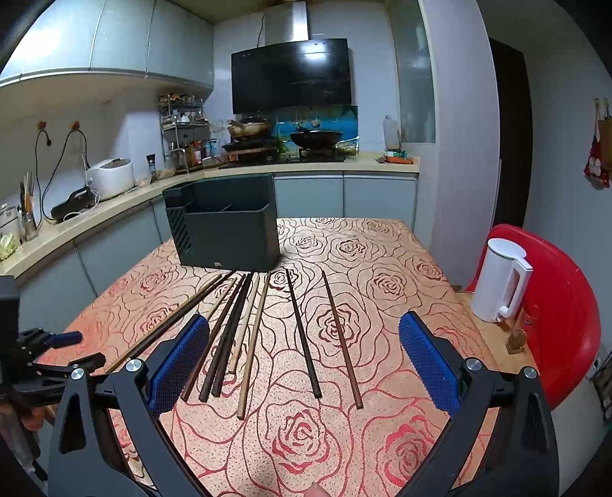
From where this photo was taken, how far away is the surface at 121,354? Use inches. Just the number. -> 8.8
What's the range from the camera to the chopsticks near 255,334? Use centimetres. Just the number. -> 27.2
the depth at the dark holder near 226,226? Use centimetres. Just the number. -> 38.4
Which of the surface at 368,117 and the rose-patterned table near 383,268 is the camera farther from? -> surface at 368,117
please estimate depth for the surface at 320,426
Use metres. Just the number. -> 0.165
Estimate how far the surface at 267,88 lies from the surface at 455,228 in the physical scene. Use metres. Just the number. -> 1.455
